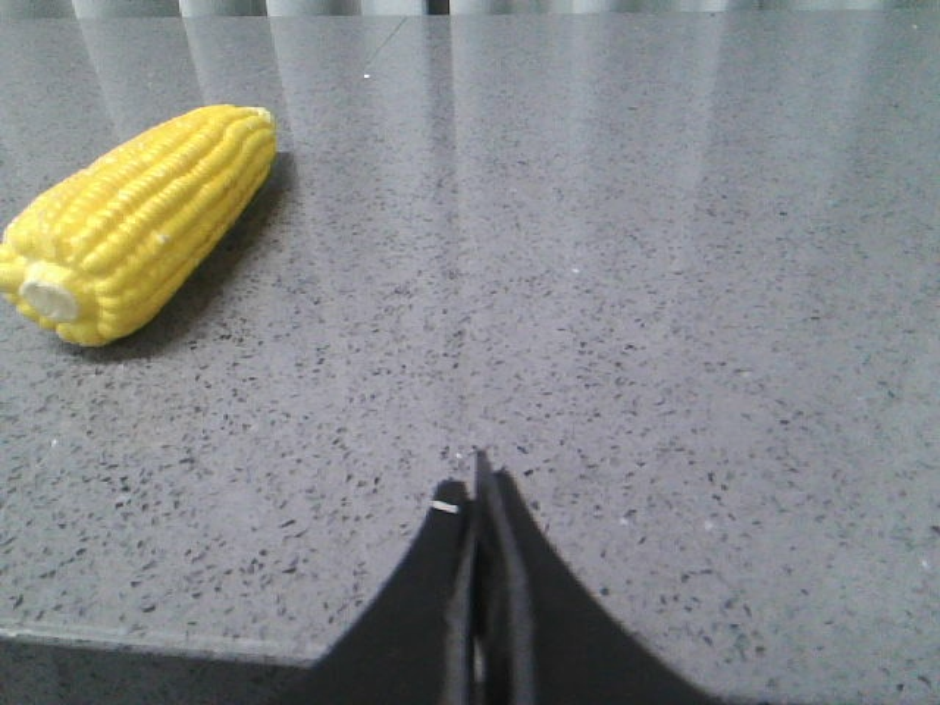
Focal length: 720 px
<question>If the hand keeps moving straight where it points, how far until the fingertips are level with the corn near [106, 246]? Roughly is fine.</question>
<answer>about 12 cm</answer>
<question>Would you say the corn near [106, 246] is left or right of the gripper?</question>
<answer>left</answer>
